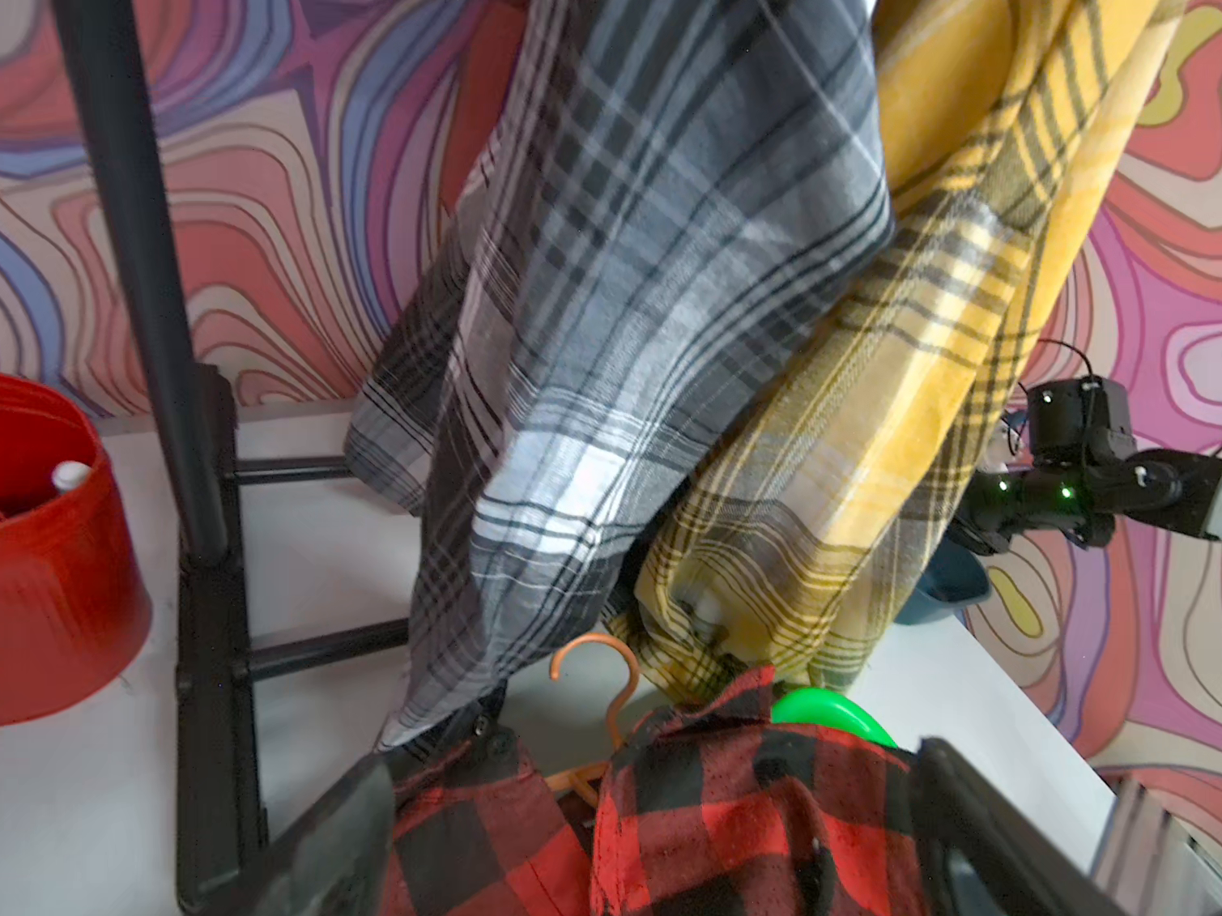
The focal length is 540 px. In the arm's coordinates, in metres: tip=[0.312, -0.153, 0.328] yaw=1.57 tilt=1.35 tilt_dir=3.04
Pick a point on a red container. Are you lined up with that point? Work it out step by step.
Red container: pixel (2, 619)
Going straight down, the gripper lands: below the image
Gap right in the image ≈ -0.228 m
Gap up in the image ≈ 0.115 m
Image right, in the arm's axes = (cos(yaw), sin(yaw)) = (cos(1.57), sin(1.57)) = (0.001, 1.000)
Image up, in the arm's axes = (-sin(yaw), cos(yaw)) = (-1.000, 0.001)
Move = gap right × image right + gap up × image up = -0.228 × (0.001, 1.000) + 0.115 × (-1.000, 0.001) = (-0.115, -0.228) m
Target = tip + move = (0.312, -0.153) + (-0.115, -0.228) = (0.197, -0.381) m
Distance to move = √((-0.115)² + (-0.228)²) = 0.255 m
Lined up (within 0.02 m)? 0.255 ≥ 0.02, so no
